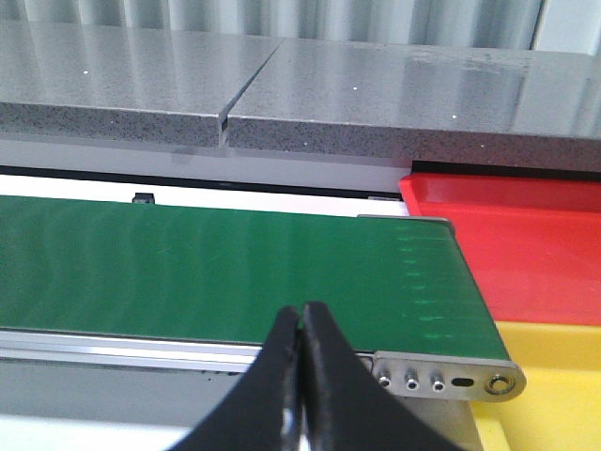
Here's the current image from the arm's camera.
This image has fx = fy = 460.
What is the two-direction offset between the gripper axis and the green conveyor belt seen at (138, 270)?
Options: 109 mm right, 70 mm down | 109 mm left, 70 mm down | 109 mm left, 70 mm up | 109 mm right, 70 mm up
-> 109 mm left, 70 mm down
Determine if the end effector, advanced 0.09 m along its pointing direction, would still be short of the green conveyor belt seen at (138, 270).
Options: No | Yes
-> Yes
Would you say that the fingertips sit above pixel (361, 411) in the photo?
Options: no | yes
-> yes
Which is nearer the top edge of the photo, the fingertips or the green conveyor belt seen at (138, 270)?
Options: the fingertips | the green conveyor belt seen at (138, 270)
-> the green conveyor belt seen at (138, 270)
